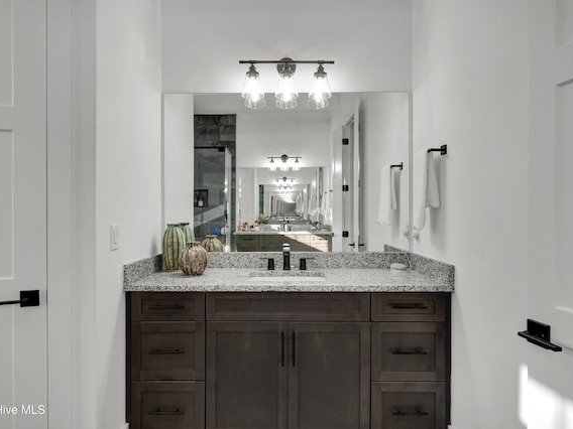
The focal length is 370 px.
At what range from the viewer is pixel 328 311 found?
192cm

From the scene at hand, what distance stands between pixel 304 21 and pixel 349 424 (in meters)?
2.39

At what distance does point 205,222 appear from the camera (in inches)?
99.4

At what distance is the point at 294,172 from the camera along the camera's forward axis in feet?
8.61

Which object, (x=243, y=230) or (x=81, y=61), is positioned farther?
(x=243, y=230)

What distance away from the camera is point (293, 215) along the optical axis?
259cm

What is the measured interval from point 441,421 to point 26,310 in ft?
6.56

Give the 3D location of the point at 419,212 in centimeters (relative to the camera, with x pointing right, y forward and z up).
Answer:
(72, 205, 1)

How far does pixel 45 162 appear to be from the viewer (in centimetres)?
151

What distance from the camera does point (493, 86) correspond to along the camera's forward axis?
1515 mm

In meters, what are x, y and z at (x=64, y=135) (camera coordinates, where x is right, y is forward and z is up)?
(-0.93, 1.53, 0.33)

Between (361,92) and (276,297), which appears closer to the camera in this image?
(276,297)

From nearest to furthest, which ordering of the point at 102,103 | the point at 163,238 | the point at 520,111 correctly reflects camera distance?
1. the point at 520,111
2. the point at 102,103
3. the point at 163,238

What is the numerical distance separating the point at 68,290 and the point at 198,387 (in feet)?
2.68

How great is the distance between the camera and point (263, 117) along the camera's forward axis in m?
2.58

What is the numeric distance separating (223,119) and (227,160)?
0.28m

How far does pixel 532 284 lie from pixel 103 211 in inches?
64.1

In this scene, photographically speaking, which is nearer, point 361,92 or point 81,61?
point 81,61

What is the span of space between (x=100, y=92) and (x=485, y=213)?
67.8 inches

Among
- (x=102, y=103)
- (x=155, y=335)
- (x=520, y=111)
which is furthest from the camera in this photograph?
(x=155, y=335)

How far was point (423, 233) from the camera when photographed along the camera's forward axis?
7.39 feet

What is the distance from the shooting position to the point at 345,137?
2550 millimetres

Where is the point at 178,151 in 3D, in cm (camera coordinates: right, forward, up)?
(-72, 247, 42)
